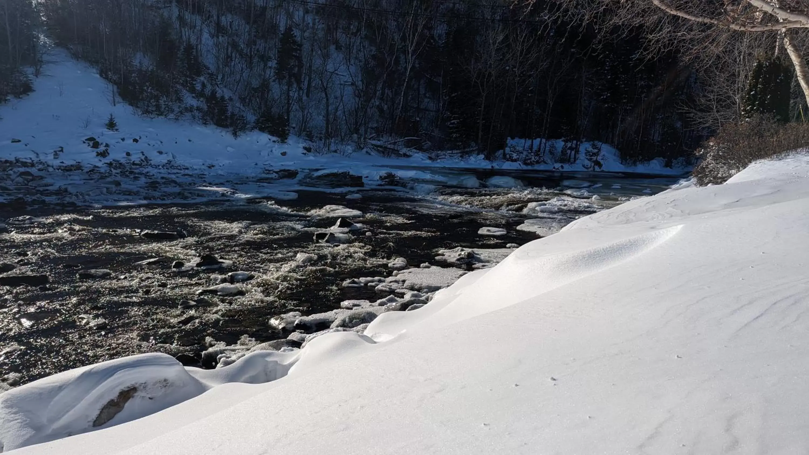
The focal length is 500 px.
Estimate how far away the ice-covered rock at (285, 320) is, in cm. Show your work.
Opposite edges: (269, 324), (301, 315)
True span ≈ 38.4 cm
Span in the image = √((301 − 269)² + (324 − 315)²) = 33 px
Depth = focal length × true span / span in the image = 500 × 38.4 / 33 = 581.8 cm
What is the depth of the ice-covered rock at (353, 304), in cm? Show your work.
Opposite edges: (340, 305), (371, 303)
True span ≈ 39.3 cm
Span in the image = √((371 − 340)² + (305 − 303)²) = 31 px
Depth = focal length × true span / span in the image = 500 × 39.3 / 31 = 633.9 cm
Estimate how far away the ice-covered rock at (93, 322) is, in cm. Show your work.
Opposite edges: (78, 317), (108, 324)
True span ≈ 34.2 cm
Span in the image = √((108 − 78)² + (324 − 317)²) = 31 px
Depth = focal length × true span / span in the image = 500 × 34.2 / 31 = 551.6 cm
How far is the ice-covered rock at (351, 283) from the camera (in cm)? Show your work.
Opposite edges: (341, 285), (364, 284)
True span ≈ 32.9 cm
Span in the image = √((364 − 341)² + (285 − 284)²) = 23 px
Depth = focal length × true span / span in the image = 500 × 32.9 / 23 = 715.2 cm
